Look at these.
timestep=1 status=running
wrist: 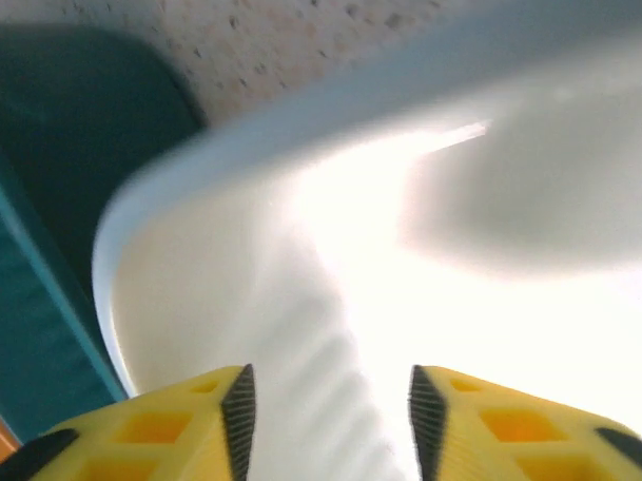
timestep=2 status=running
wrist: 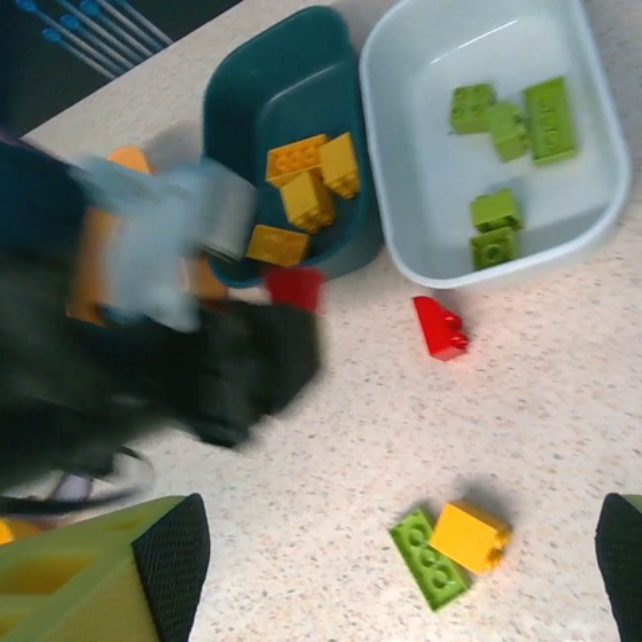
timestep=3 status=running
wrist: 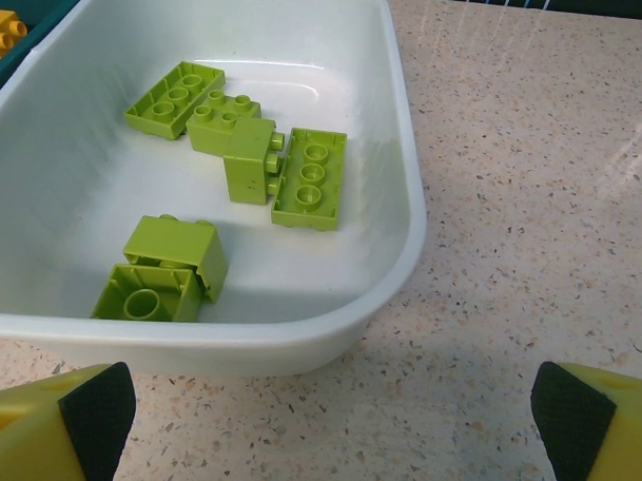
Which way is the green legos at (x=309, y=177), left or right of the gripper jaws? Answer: left
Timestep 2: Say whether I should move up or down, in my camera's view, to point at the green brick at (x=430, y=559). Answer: down
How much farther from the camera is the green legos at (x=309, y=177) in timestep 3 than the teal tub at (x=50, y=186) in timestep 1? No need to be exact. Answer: 12 centimeters
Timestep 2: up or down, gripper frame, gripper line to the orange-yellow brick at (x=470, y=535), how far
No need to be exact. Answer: 20 centimeters down
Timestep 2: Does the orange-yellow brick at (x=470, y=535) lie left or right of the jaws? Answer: right
